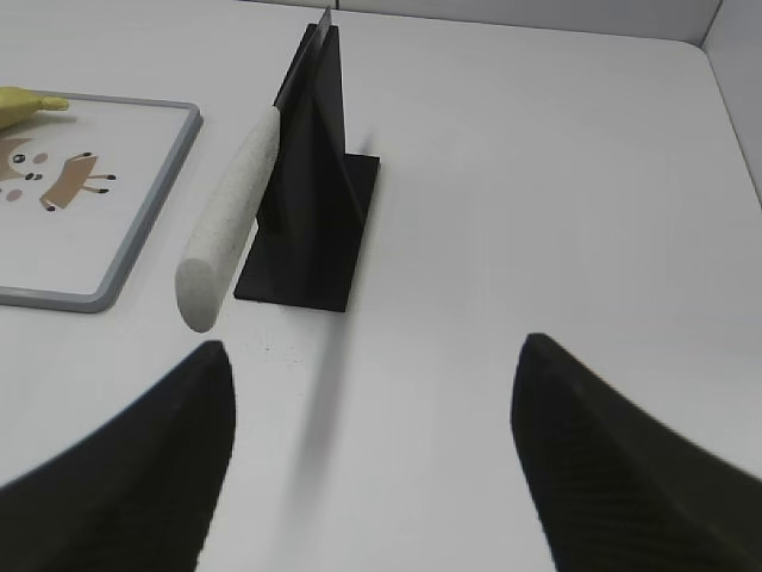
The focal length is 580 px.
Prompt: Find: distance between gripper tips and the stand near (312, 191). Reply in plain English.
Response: The distance from the fingertips to the stand near (312, 191) is 10.7 inches.

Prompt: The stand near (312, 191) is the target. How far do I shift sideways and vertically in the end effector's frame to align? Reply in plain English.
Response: The sideways and vertical offset from the gripper's axis to the stand near (312, 191) is 1.5 inches left and 1.6 inches down.

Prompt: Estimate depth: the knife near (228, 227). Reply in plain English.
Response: As far as I can tell, the knife near (228, 227) is 9.7 inches from the camera.

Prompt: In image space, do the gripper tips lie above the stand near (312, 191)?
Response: No.

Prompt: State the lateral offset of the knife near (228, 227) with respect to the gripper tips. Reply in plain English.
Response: The lateral offset of the knife near (228, 227) from the gripper fingertips is 2.4 inches left.

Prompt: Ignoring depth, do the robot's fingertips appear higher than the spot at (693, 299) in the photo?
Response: No.

